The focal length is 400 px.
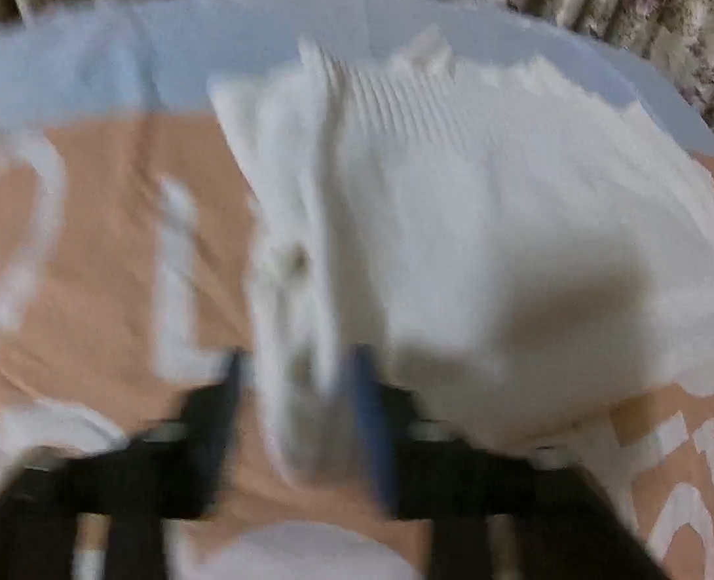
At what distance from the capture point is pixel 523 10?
1.797 ft

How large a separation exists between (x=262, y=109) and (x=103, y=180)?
0.333ft

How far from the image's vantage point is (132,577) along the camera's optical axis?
4.4 centimetres

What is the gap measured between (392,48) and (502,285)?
23.5 centimetres

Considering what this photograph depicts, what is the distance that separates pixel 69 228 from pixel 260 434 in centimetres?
14.5

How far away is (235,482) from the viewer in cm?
13.5

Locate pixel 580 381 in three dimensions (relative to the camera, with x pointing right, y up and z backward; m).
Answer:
(0.111, -0.046, -0.174)

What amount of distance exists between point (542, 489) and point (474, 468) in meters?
0.015

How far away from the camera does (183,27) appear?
27.7cm

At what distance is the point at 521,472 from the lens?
7.1 cm

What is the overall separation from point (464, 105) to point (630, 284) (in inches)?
6.43

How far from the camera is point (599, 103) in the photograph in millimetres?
306

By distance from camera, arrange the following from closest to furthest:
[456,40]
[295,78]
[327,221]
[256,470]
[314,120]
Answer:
1. [256,470]
2. [327,221]
3. [314,120]
4. [295,78]
5. [456,40]

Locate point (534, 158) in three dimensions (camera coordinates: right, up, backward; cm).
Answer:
(11.8, 8.1, -23.4)

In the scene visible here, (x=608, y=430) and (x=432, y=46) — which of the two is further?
(x=432, y=46)

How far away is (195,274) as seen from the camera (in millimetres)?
173

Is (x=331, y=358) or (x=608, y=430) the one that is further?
(x=608, y=430)

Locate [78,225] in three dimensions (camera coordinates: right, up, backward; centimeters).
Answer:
(-14.5, 3.2, -17.2)

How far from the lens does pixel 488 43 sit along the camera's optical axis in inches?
13.53

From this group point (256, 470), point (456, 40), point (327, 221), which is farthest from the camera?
point (456, 40)

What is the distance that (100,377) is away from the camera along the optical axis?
141 millimetres

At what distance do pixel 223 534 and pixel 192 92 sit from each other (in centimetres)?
26.2

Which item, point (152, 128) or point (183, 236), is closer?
point (183, 236)
